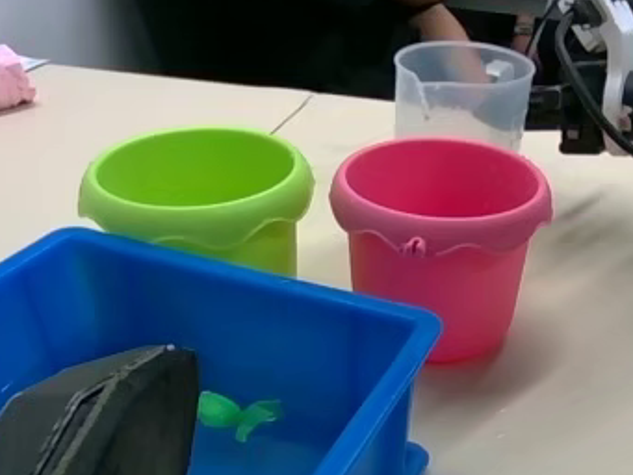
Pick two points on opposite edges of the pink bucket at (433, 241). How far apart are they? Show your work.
Real span ≈ 10.2 cm
Edges: (331, 203), (520, 275)
Span in the image = sqrt((520 - 331)^2 + (275 - 203)^2) = 202 px
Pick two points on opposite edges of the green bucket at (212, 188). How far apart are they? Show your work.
Real span ≈ 11.6 cm
Edges: (95, 159), (306, 212)
Span in the image = sqrt((306 - 95)^2 + (212 - 159)^2) = 218 px
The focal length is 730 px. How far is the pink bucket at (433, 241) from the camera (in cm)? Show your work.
Depth = focal length * real span / span in the image = 730 * 10.2 / 202 = 36.9 cm
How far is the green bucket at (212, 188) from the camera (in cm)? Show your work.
Depth = focal length * real span / span in the image = 730 * 11.6 / 218 = 38.8 cm
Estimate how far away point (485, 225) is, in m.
0.339
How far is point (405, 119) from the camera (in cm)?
52.0
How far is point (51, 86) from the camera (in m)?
0.780
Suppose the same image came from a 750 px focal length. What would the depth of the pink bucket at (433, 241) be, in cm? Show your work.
Depth = focal length * real span / span in the image = 750 * 10.2 / 202 = 37.9 cm
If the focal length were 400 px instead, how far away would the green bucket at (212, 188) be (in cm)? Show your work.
Depth = focal length * real span / span in the image = 400 * 11.6 / 218 = 21.3 cm
